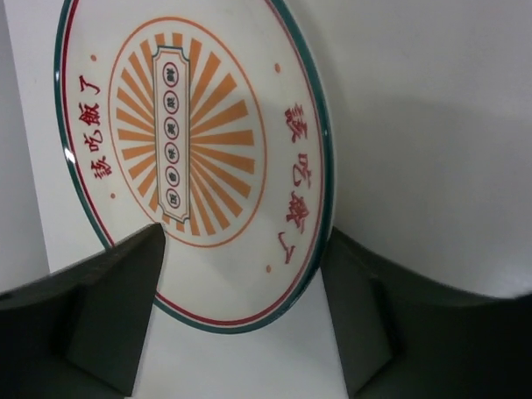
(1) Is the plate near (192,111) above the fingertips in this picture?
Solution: Yes.
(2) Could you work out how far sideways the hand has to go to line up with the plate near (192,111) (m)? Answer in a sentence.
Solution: Laterally, the plate near (192,111) lies away from the gripper tips by 0.024 metres to the left.
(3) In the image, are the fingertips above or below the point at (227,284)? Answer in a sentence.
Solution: In the image, the fingertips are above the point at (227,284).
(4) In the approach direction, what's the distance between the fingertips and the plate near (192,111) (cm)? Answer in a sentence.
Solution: Moving straight along its axis, the tool tip reaches the level of the plate near (192,111) after 5.7 centimetres.
